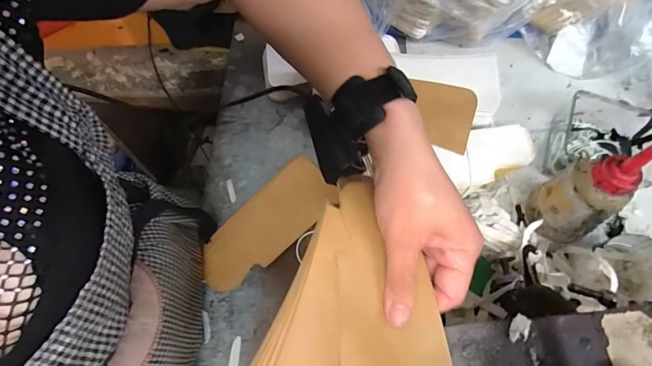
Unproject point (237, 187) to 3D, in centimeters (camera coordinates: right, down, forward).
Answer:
(-10.7, 0.6, 44.3)

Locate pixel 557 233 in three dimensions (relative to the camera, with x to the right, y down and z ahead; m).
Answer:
(0.244, 0.053, 0.388)

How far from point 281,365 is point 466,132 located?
11.13 inches

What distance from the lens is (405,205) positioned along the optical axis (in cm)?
22.8

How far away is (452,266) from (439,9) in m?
0.351

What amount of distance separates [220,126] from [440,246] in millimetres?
344

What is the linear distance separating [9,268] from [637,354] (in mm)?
359

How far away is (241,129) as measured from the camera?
482 mm

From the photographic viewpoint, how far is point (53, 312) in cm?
17.2

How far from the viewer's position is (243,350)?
1.215 ft

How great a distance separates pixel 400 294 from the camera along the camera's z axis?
9.04 inches

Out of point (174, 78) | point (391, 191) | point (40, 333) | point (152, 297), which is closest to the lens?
point (40, 333)

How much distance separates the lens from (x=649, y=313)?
250 mm

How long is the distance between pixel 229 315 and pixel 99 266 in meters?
0.219

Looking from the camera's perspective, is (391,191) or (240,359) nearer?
(391,191)

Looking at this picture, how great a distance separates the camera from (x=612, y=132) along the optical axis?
1.486 feet

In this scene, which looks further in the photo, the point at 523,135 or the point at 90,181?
the point at 523,135

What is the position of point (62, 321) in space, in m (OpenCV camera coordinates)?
(-0.123, 0.065, 0.171)

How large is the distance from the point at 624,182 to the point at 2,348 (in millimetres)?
429

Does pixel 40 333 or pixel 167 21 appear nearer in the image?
pixel 40 333

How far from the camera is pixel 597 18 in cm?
46.6

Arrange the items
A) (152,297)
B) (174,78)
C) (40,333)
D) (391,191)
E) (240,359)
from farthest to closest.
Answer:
1. (174,78)
2. (240,359)
3. (152,297)
4. (391,191)
5. (40,333)

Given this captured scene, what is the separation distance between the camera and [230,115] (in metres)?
0.486
